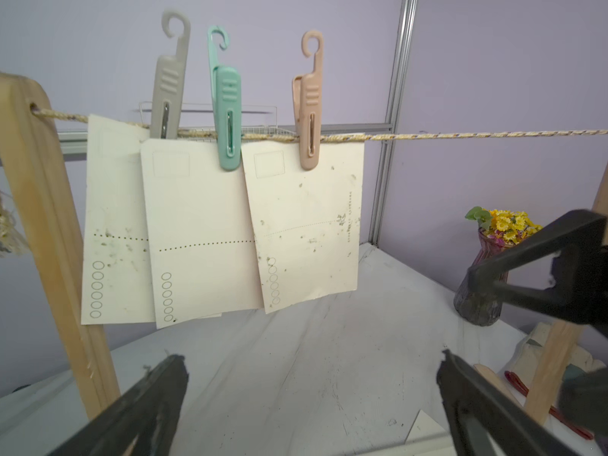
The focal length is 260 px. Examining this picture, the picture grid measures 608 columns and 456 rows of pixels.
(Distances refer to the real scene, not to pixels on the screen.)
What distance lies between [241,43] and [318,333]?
1.937ft

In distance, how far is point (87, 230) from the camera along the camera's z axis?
0.552 ft

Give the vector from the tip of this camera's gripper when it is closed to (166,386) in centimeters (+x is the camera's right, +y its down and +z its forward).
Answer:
(-4.8, -0.3, -1.2)

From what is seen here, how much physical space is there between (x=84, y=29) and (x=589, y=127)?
90.4 cm

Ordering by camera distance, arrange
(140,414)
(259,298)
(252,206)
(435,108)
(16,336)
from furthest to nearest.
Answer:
(435,108)
(16,336)
(259,298)
(252,206)
(140,414)

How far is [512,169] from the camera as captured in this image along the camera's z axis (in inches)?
23.73

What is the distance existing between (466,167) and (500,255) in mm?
658

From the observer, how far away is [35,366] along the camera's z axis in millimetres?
503

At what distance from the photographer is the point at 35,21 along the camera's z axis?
1.166 feet

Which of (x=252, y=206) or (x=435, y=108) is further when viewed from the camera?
(x=435, y=108)

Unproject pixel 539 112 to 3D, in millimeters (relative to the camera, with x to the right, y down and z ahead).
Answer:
(525, -240, 539)

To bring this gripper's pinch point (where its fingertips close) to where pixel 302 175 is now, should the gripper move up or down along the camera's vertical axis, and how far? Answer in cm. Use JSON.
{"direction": "up", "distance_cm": 8.7}

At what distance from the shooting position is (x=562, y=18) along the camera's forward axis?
1.574 feet

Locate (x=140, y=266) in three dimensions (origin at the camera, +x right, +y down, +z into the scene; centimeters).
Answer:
(-11.5, 2.6, 18.9)

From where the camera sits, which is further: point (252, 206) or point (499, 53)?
point (499, 53)

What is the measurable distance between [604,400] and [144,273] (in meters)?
0.24

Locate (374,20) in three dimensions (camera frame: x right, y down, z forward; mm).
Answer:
(187, -512, 658)

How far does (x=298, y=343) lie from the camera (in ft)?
1.85

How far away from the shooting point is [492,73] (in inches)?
23.25

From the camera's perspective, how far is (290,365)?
52.0 centimetres

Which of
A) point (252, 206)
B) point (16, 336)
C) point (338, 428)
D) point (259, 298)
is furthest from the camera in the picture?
point (16, 336)

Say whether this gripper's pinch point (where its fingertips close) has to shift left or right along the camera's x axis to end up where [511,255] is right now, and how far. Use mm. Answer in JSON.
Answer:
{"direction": "right", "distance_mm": 118}

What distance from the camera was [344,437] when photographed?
0.41 metres

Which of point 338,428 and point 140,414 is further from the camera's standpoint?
point 338,428

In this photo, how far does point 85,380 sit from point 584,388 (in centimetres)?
30.6

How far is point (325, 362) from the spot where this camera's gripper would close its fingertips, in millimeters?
481

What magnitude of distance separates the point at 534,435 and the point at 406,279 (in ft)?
2.51
